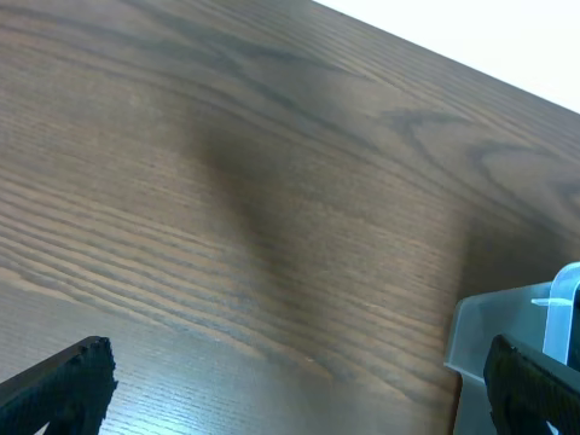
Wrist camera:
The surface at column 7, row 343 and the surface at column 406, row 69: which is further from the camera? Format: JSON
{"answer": "surface at column 406, row 69"}
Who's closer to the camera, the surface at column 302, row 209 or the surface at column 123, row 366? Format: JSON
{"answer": "surface at column 123, row 366"}
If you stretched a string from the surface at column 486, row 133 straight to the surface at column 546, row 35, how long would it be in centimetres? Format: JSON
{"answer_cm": 10.3}
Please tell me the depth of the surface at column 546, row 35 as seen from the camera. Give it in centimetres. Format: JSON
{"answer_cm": 37.2}
